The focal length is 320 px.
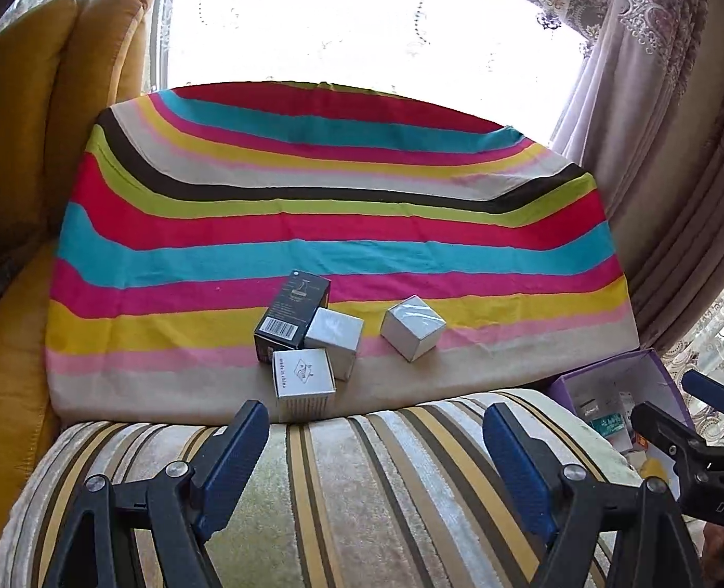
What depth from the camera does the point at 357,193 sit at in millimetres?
507

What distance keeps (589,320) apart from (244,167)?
617 millimetres

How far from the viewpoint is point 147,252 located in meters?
0.33

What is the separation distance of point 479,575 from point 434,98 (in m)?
0.82

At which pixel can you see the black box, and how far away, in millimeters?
(289, 316), 253 millimeters

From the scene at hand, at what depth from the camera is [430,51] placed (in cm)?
55.2

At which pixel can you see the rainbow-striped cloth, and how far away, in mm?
(327,217), 438 mm

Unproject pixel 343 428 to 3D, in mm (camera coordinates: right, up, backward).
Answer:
(-13, -89, -199)

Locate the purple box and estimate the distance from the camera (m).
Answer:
(645, 368), 0.385 m

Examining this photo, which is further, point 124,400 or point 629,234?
point 629,234

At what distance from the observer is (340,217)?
1.459 feet

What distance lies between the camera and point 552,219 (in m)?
0.53

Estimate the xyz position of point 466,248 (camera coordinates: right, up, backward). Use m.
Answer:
(0.152, 0.069, -0.451)

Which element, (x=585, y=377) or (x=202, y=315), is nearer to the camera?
(x=202, y=315)

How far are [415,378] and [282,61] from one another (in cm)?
67.6

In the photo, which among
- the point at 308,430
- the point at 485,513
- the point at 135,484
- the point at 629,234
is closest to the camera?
the point at 135,484

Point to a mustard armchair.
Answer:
[42,140]

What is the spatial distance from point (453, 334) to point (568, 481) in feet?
0.88

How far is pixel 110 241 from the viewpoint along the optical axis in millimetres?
297

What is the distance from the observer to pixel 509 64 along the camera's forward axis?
57.0cm

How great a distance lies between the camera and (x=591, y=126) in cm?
46.0
